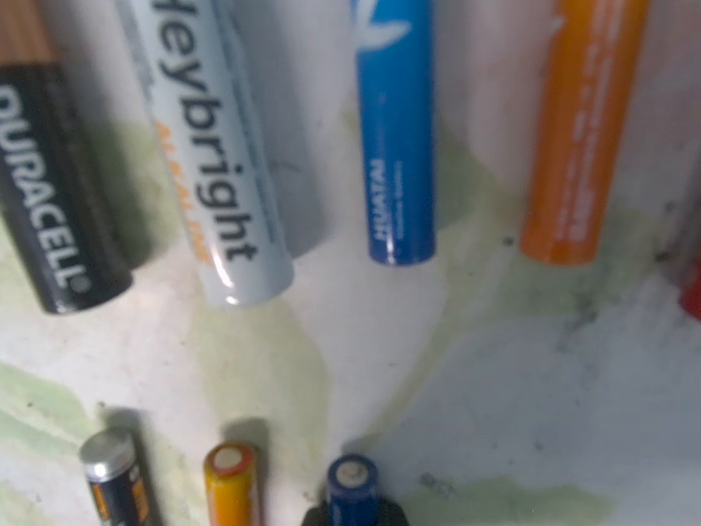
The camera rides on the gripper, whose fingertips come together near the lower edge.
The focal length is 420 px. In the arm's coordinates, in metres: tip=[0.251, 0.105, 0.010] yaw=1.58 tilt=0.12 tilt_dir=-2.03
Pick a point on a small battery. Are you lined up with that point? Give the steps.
Small battery: at (109, 451)
Where the gripper would land: (343, 518)
Offset right in the picture ~ -0.047 m
Offset up in the picture ~ 0.019 m
Picture right, in the arm's axes = (cos(yaw), sin(yaw)) = (cos(1.58), sin(1.58)) = (-0.009, 1.000)
Picture up, in the arm's axes = (-sin(yaw), cos(yaw)) = (-1.000, -0.009)
Move = offset right * picture right + offset up * picture up = -0.047 * (-0.009, 1.000) + 0.019 * (-1.000, -0.009) = (-0.019, -0.047) m
New position = tip + move = (0.251, 0.105) + (-0.019, -0.047) = (0.232, 0.058) m
Length of the move = sqrt((-0.019)**2 + (-0.047)**2) = 0.051 m
Lined up (within 0.02 m)? 0.051 >= 0.02, so no
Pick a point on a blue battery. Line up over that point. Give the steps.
Blue battery: at (394, 111)
Where the gripper would land: (343, 518)
Offset right in the picture ~ 0.007 m
Offset up in the picture ~ 0.081 m
Picture right, in the arm's axes = (cos(yaw), sin(yaw)) = (cos(1.58), sin(1.58)) = (-0.009, 1.000)
Picture up, in the arm's axes = (-sin(yaw), cos(yaw)) = (-1.000, -0.009)
Move = offset right * picture right + offset up * picture up = 0.007 * (-0.009, 1.000) + 0.081 * (-1.000, -0.009) = (-0.081, 0.006) m
New position = tip + move = (0.251, 0.105) + (-0.081, 0.006) = (0.170, 0.111) m
Length of the move = sqrt((-0.081)**2 + 0.006**2) = 0.081 m
Already lined up (within 0.02 m)? 0.081 >= 0.02, so no
